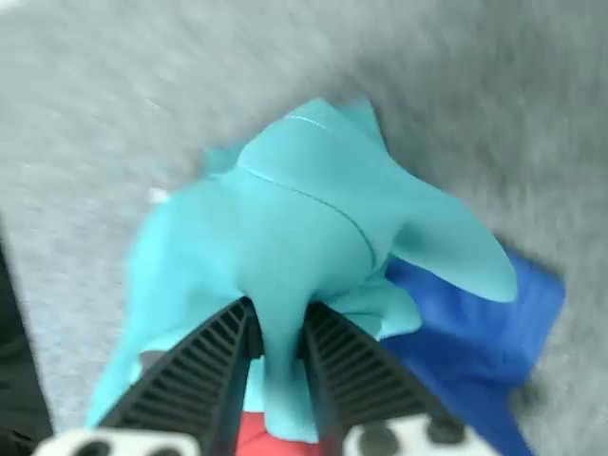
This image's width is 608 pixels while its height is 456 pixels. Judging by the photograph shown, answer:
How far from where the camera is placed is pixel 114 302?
345 millimetres

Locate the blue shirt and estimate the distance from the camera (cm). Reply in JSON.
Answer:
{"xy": [475, 332], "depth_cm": 23.4}

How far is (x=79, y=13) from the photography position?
331 mm

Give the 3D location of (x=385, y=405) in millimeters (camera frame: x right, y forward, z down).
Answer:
(16, 85, 35)

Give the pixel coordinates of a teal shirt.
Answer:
(304,229)

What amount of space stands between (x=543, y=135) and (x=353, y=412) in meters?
0.201

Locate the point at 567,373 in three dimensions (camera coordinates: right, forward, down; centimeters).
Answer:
(14.2, 23.0, 7.8)

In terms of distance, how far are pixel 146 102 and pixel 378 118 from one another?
6.83 inches

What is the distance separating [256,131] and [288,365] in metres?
0.192

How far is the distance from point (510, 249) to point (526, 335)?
0.047 m

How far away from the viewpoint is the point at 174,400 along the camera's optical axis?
0.280 ft

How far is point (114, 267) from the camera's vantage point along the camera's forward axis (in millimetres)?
343

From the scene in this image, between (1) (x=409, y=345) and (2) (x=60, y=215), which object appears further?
(2) (x=60, y=215)

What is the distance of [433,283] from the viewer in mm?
221

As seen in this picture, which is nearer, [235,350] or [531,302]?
[235,350]

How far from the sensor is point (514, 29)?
22.6 centimetres

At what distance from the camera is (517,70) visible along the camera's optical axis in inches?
8.95

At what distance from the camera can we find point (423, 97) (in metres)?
0.245

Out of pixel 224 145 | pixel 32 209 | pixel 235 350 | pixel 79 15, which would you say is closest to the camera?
pixel 235 350
